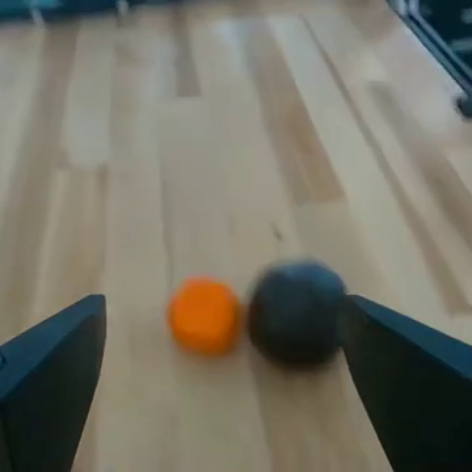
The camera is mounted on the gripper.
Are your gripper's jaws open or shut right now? Your gripper's jaws are open, with a wide gap between them.
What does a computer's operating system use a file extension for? It uses the extension to help tell what type of file it is and which program should open it.
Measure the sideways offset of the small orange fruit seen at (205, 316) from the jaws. Left 3 mm.
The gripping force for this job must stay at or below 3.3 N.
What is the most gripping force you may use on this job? You may use at most 3.3 N of gripping force.
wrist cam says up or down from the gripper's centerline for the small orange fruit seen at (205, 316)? Down.
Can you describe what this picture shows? A blurry view between two dark gripper jaws shows a round orange object beside a larger, dark round one on a wooden surface.
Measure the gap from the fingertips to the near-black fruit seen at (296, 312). 106 mm.
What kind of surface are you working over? A light wooden tabletop
